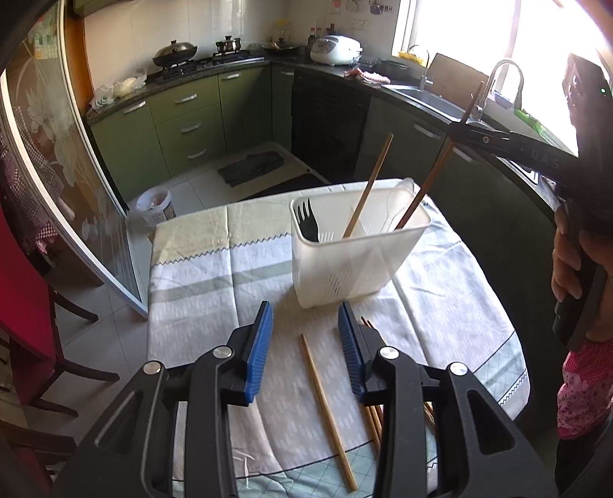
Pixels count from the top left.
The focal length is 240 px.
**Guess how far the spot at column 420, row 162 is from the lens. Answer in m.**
Around 0.869 m

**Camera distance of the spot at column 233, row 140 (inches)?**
Around 61.9 in

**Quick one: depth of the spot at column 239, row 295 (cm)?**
Around 32.9 cm

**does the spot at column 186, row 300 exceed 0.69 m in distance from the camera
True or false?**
False

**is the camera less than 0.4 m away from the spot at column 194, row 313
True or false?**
True

